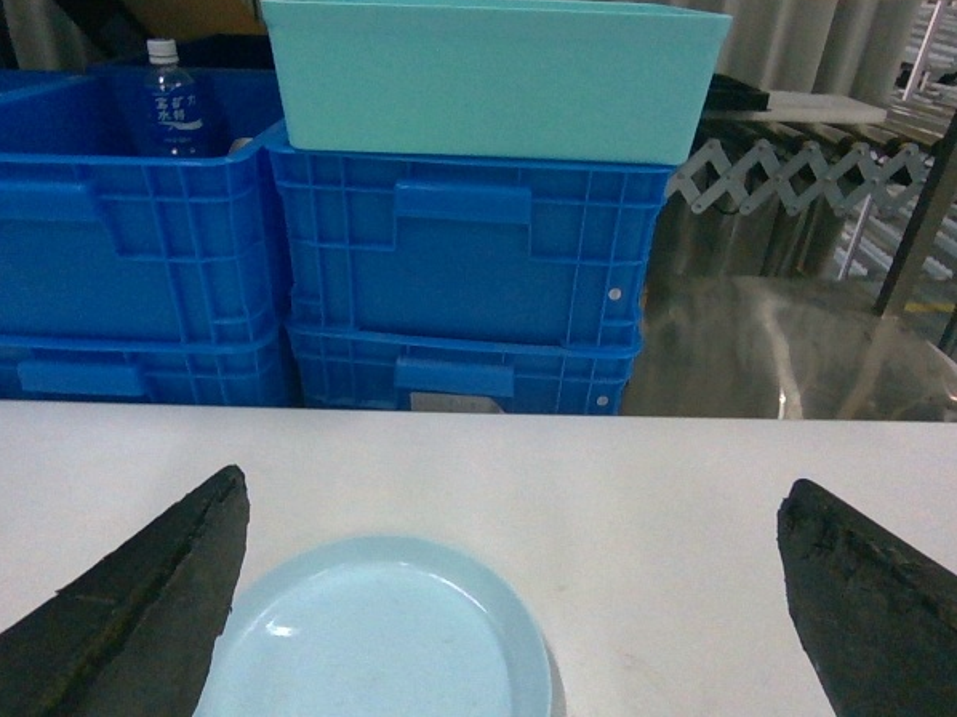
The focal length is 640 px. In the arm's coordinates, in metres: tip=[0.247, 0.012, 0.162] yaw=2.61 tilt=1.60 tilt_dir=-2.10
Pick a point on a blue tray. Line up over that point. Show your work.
Blue tray: at (380, 639)
Where the gripper would land: below the picture
Error right in the picture ~ -0.049 m
Error up in the picture ~ 0.157 m
Picture right, in the arm's axes = (cos(yaw), sin(yaw)) = (cos(2.61), sin(2.61)) = (-0.862, 0.507)
Picture up, in the arm's axes = (-sin(yaw), cos(yaw)) = (-0.507, -0.862)
Move = error right * picture right + error up * picture up = -0.049 * (-0.862, 0.507) + 0.157 * (-0.507, -0.862) = (-0.037, -0.160) m
New position = tip + move = (0.247, 0.012) + (-0.037, -0.160) = (0.210, -0.148) m
Distance to move = sqrt((-0.037)**2 + (-0.160)**2) = 0.164 m
Lined up before the move (within 0.02 m)? 0.164 >= 0.02, so no
